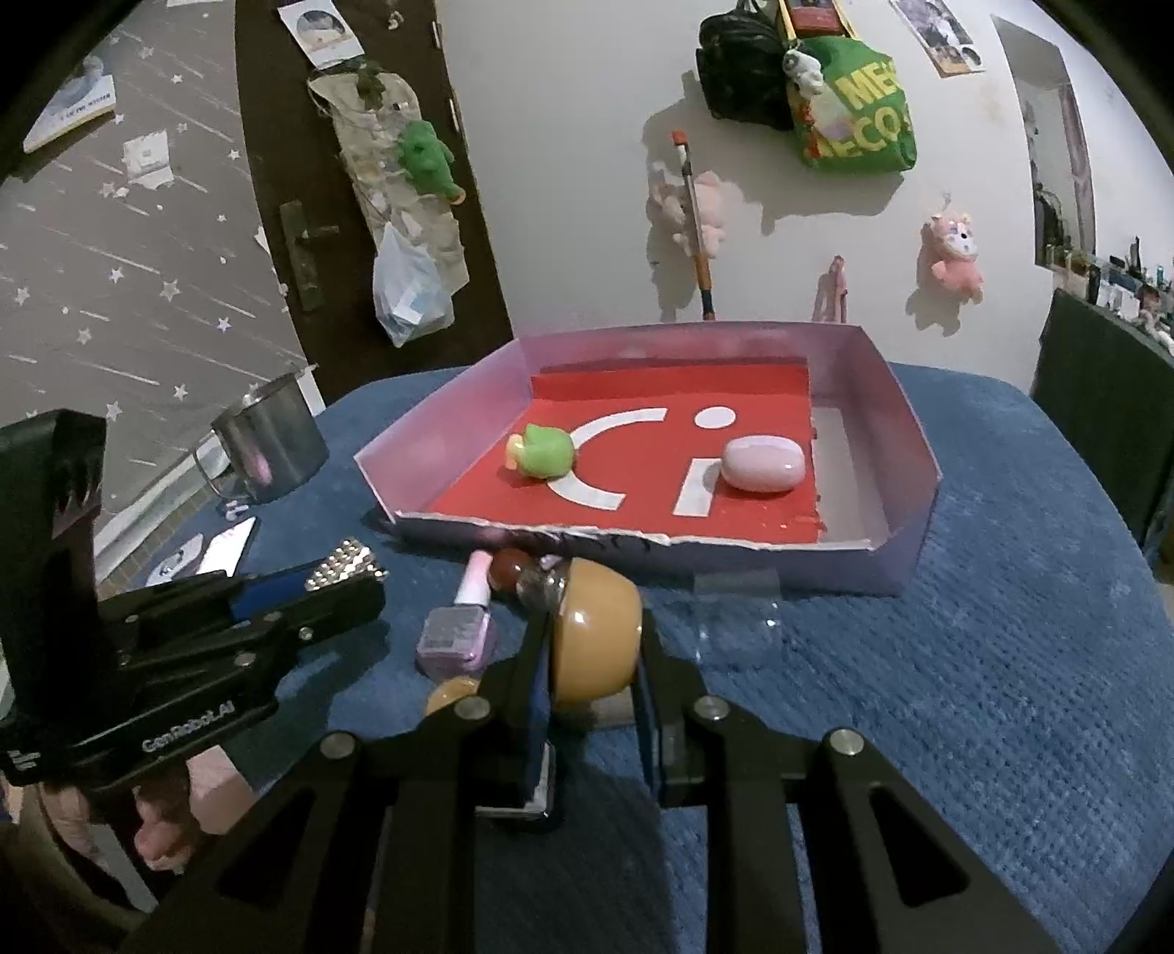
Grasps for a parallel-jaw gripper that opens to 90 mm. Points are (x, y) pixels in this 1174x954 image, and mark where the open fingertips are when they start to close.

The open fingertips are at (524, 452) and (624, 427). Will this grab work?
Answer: No

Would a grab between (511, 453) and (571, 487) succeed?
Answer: Yes

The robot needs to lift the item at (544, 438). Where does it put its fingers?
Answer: [[499, 476], [589, 457]]

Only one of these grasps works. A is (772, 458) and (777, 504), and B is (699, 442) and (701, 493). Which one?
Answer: A

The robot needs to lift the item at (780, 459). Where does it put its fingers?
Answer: [[697, 481], [825, 477]]

